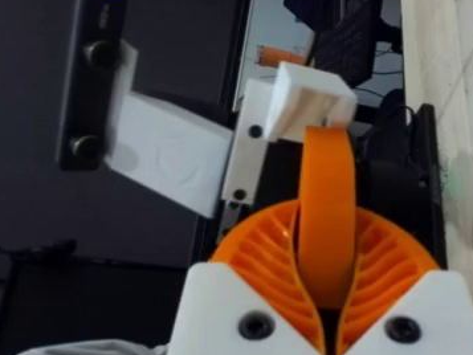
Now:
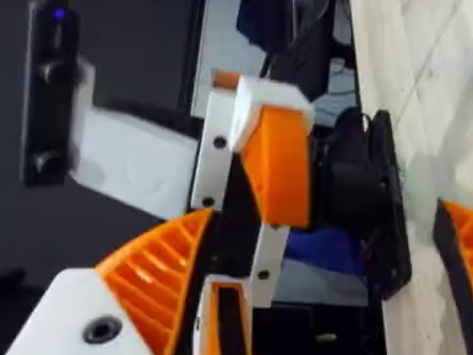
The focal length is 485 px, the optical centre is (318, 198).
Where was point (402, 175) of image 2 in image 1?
[443, 175]
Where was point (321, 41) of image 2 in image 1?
[368, 23]
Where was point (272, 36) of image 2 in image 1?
[319, 14]
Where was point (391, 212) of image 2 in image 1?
[430, 214]
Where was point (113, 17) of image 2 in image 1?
out of view
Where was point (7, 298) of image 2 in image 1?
[59, 266]
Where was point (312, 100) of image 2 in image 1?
[354, 86]
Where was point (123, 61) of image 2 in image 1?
[173, 38]
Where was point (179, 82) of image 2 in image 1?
[226, 60]
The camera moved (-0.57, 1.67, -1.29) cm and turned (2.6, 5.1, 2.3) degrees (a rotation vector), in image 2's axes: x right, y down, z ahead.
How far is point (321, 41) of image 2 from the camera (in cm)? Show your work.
Same point in image 1: (368, 23)
Lens distortion: small
Corrected for the turn = (368, 23) rotated by (-2.6, -5.1, -2.3) degrees = (318, 47)
Parallax in y = 47 - 41 = 6 px, too small to triangulate
Depth by eye ≈ 84.8 cm
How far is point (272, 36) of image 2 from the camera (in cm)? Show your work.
Same point in image 1: (319, 14)
Lens distortion: small
Corrected for the turn = (319, 14) rotated by (-2.6, -5.1, -2.3) degrees = (269, 39)
Parallax in x = 269 - 272 = -3 px, too small to triangulate
Depth by eye ≈ 176.5 cm
